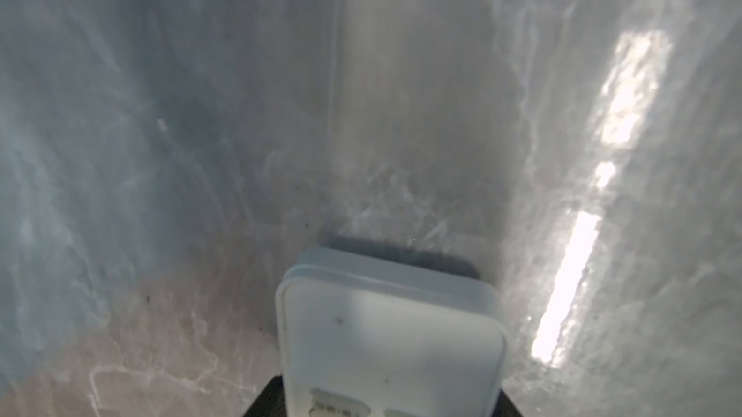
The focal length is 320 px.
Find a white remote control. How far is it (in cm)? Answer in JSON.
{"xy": [393, 341], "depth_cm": 7.3}
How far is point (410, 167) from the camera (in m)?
0.07
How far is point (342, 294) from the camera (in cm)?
7.1
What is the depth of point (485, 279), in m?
0.08
